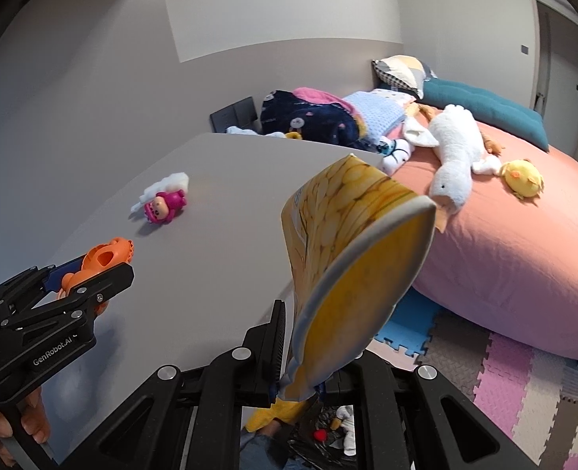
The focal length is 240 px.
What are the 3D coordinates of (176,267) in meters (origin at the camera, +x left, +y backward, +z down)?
(0.133, -0.261, 0.036)

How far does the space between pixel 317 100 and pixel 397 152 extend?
0.35m

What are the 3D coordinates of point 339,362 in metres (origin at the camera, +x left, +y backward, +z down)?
(-0.014, -0.059, 0.035)

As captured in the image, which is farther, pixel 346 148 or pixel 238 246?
pixel 346 148

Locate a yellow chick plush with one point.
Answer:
(522,178)

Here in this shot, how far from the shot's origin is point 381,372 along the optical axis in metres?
0.06

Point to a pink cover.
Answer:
(515, 237)

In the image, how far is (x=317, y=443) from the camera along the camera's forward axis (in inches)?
22.71

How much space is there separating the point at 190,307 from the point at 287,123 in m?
0.57

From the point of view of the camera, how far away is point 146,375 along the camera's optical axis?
170 mm

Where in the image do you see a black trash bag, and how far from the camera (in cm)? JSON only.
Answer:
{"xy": [329, 435], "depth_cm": 60.2}

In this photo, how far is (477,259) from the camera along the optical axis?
23.83 inches

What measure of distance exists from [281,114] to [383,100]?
616 mm

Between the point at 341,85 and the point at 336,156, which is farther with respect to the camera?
the point at 341,85

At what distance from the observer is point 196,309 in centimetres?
21.8

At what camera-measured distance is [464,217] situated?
0.62m

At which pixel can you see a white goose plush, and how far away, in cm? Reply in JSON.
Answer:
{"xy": [455, 154], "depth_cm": 69.6}

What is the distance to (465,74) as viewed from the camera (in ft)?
5.31

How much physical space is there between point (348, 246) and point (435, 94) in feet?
6.26

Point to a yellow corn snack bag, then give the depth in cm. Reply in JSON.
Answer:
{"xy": [349, 257], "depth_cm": 5.0}

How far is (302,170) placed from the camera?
1.188 ft

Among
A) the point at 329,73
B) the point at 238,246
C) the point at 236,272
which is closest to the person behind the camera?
the point at 236,272
